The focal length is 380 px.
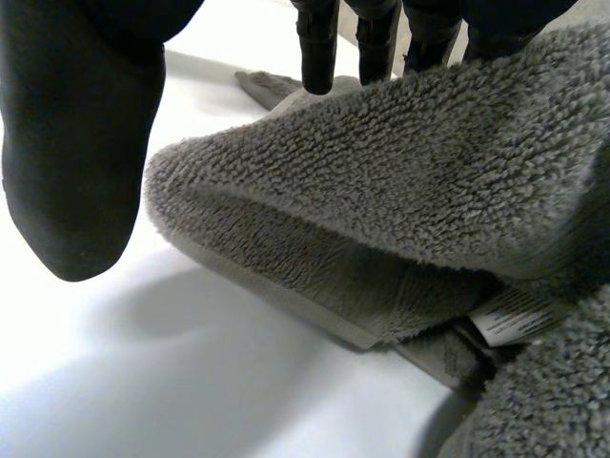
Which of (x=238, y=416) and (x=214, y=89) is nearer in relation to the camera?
(x=238, y=416)

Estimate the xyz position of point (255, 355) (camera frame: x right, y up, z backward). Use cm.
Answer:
(-2.1, -6.0, -17.3)

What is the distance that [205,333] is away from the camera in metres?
0.171

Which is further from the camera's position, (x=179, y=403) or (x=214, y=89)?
(x=214, y=89)

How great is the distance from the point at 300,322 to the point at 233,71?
0.929ft

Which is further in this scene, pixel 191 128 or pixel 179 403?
pixel 191 128

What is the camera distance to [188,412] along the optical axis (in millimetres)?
148

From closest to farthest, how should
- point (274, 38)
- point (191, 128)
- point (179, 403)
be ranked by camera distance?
point (179, 403) < point (191, 128) < point (274, 38)

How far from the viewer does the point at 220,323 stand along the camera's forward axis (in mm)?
177

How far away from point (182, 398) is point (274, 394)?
0.127 ft

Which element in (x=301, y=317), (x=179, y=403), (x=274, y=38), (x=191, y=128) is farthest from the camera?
(x=274, y=38)

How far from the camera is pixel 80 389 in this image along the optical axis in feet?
0.459

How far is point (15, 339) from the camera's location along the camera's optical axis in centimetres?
14.3

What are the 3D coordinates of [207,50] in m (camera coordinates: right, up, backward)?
(-0.097, 0.181, -0.385)

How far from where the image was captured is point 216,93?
333mm

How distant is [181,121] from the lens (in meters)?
0.286

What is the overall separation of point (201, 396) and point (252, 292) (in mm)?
56

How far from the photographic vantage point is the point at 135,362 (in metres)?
0.153

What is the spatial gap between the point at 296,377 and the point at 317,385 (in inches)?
0.43

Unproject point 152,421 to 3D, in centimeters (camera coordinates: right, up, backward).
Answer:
(-5.7, -7.5, -14.2)

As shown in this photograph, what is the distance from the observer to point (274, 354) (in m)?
0.177

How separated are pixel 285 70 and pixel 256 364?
0.368m
